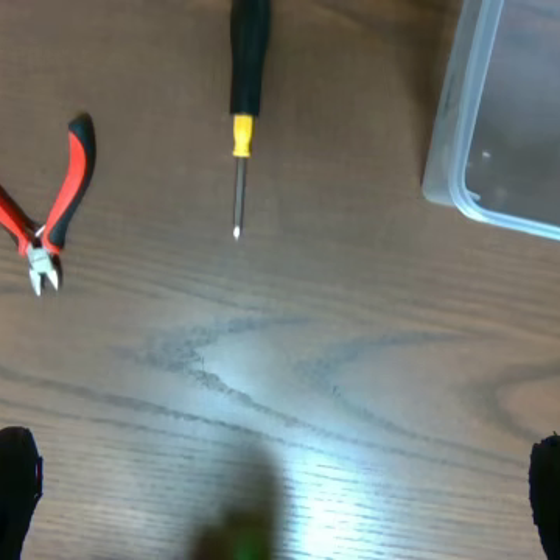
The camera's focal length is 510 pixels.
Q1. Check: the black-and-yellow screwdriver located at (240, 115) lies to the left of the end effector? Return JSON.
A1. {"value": true}

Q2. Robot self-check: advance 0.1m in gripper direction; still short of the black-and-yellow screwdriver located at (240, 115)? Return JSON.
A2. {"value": true}

